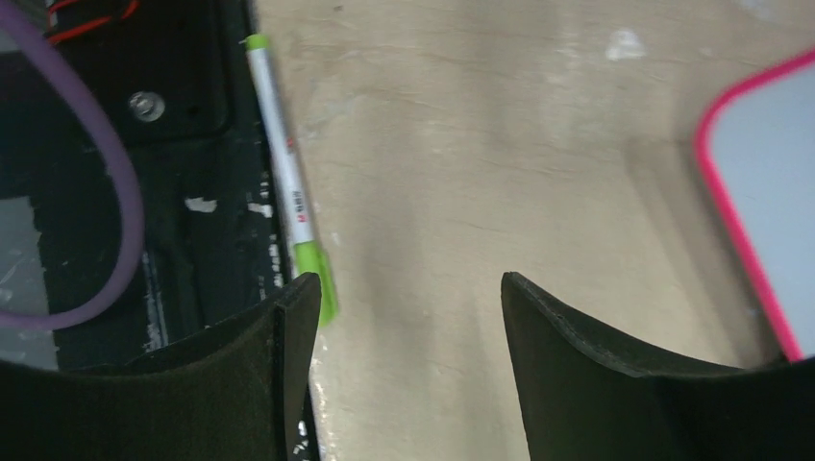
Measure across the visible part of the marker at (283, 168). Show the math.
Actual size: about 14.3 cm
Edge pixels: (248, 36), (326, 324)
Apparent size = sqrt((326 - 248)^2 + (324 - 36)^2) = 298 px
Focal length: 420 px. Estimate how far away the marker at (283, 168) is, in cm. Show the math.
Distance = focal length * actual size / apparent size = 420 * 14.3 / 298 = 20.2 cm
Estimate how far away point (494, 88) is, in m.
0.206
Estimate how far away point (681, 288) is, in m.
0.211
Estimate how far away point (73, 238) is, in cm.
19.4
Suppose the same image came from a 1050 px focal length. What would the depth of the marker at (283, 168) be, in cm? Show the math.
Distance = focal length * actual size / apparent size = 1050 * 14.3 / 298 = 50.4 cm
